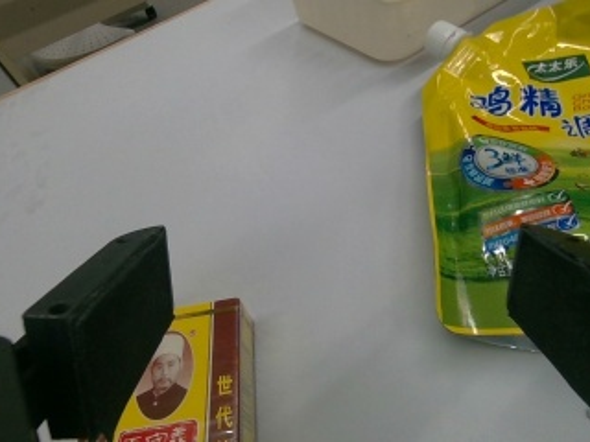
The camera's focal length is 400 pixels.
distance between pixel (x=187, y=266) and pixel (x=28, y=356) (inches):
5.9
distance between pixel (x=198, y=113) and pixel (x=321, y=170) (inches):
4.7
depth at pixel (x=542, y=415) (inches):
5.5
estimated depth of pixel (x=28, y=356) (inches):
2.5
